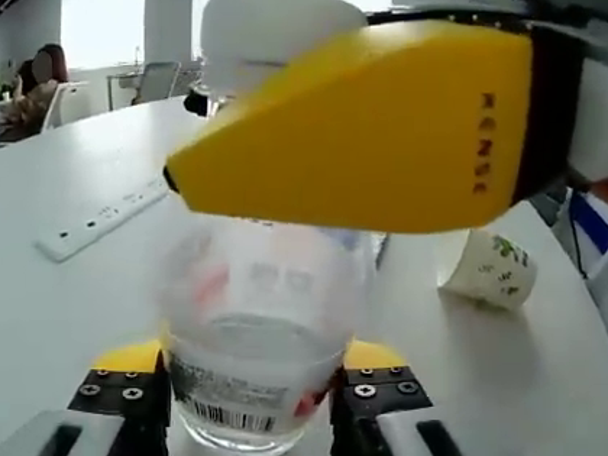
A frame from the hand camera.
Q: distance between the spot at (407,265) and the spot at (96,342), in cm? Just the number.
27.2
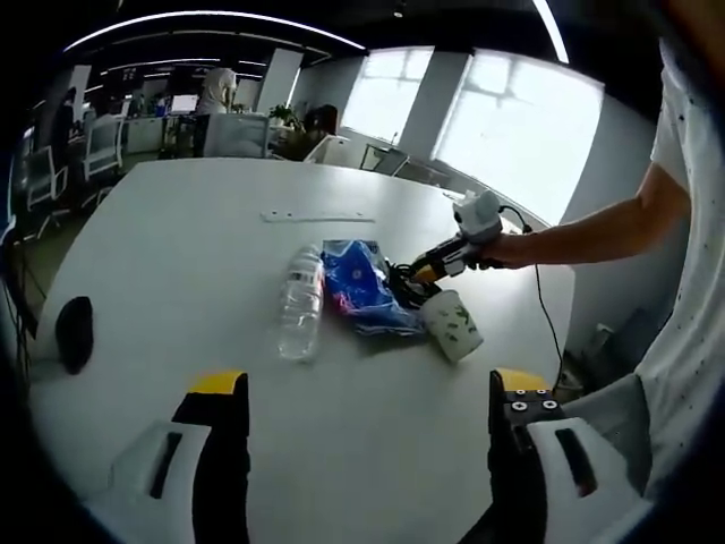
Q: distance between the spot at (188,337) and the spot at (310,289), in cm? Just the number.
15.2
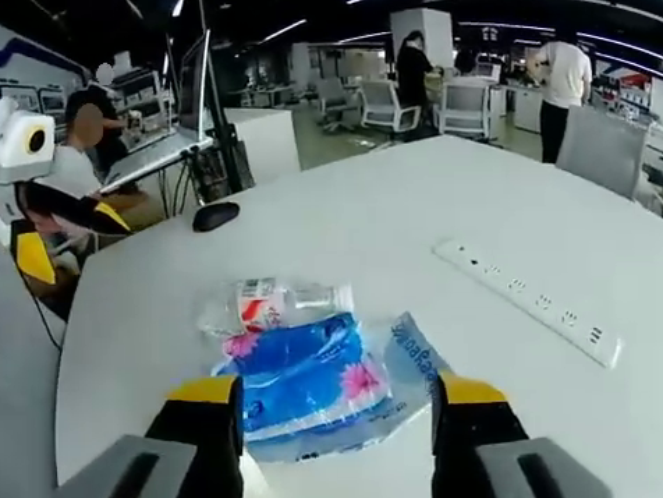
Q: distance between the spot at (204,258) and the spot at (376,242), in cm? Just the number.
28.1
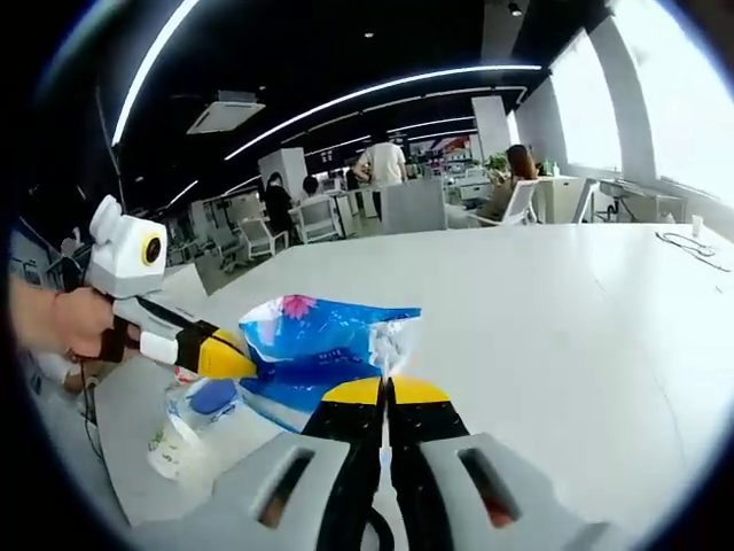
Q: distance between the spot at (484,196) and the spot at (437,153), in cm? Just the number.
350.3
